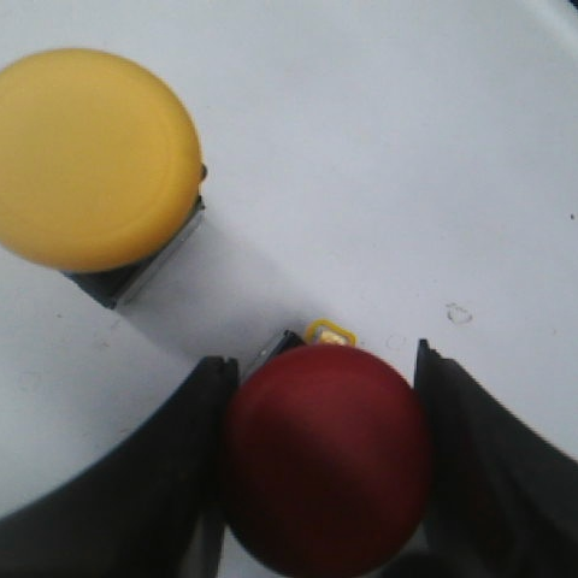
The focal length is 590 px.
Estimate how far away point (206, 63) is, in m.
0.182
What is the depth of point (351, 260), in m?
0.186
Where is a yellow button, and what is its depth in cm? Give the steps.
Pixel: (80, 157)
Edges: (79, 49), (79, 271)
Size in pixels = 271 - 49 = 222 px
Real size ~ 3.7 cm
Depth = focal length * real size / size in pixels = 590 * 3.7 / 222 = 9.8 cm
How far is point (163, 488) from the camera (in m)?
0.074
